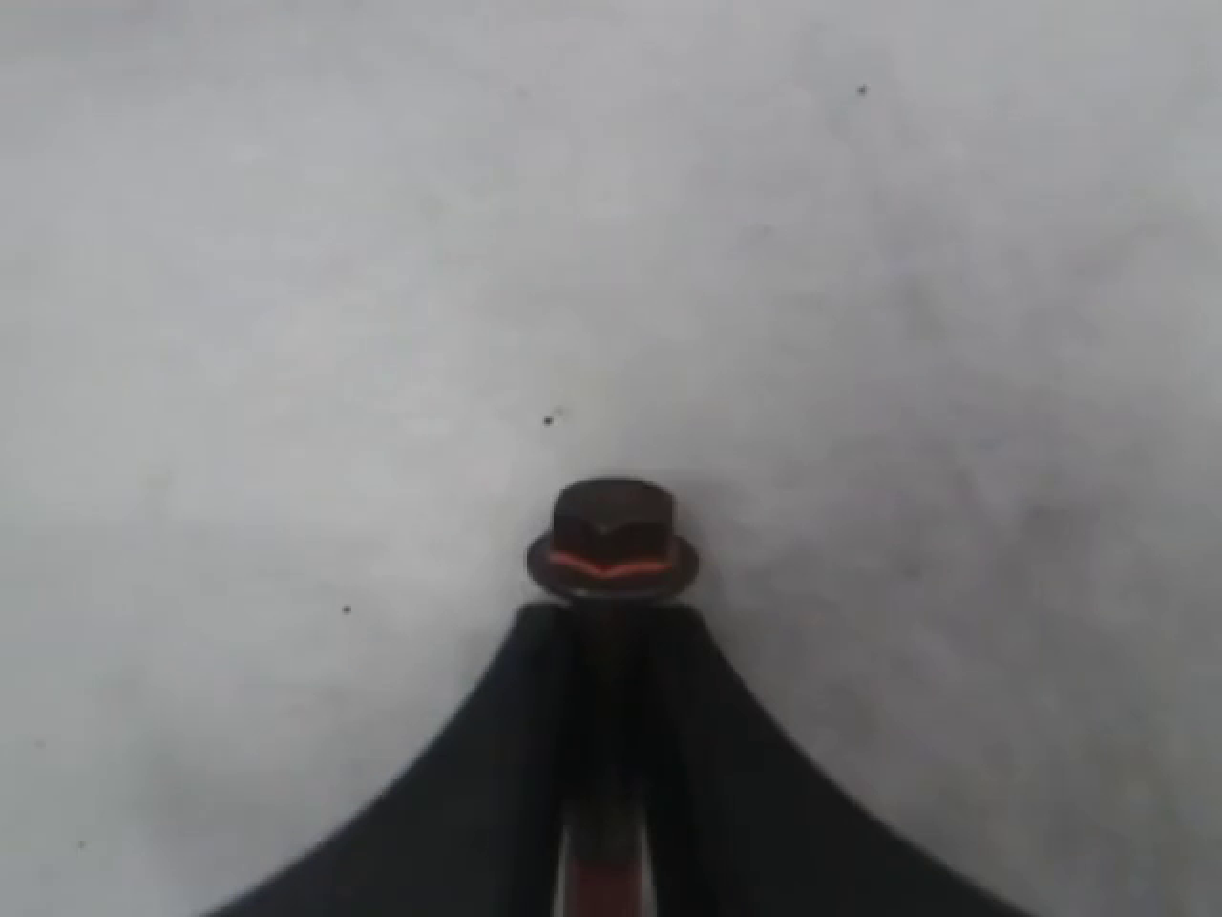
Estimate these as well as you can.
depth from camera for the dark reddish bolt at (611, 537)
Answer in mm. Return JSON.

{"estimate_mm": 108}

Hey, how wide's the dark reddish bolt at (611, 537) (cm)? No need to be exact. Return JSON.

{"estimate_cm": 2}

